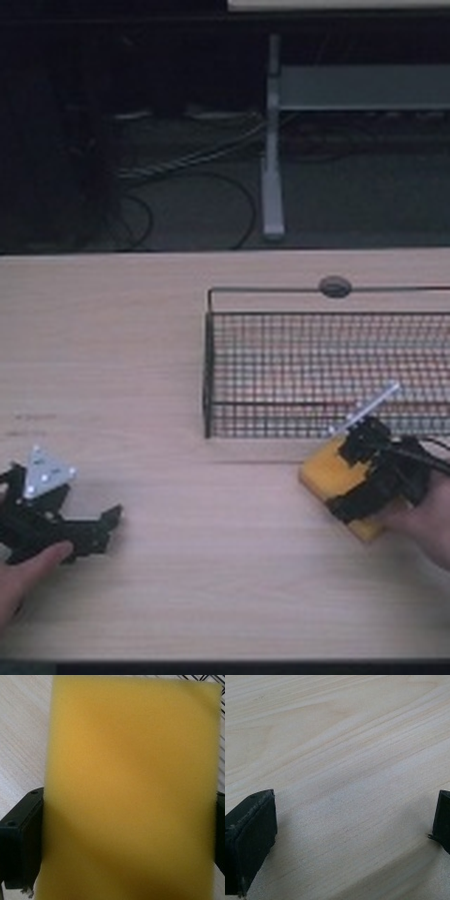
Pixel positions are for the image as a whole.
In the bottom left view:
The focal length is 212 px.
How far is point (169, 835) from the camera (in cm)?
8.1
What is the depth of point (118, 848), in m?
0.081
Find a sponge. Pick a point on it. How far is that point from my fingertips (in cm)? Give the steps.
Where the fingertips would meet: pixel (119, 795), depth ≈ 11.2 cm
Sponge: pixel (131, 775), depth ≈ 8.1 cm
Forward = object depth − fingertip depth = 8.1 − 11.2 = -3.1 cm
Right of the fingertips ≈ 0.2 cm
Down from the fingertips ≈ -1.0 cm
Straight-line distance = √(forward² + right² + down²) = √((-3.1)² + 0.2² + (-1.0)²) = 3.3 cm
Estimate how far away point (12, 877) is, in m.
0.068
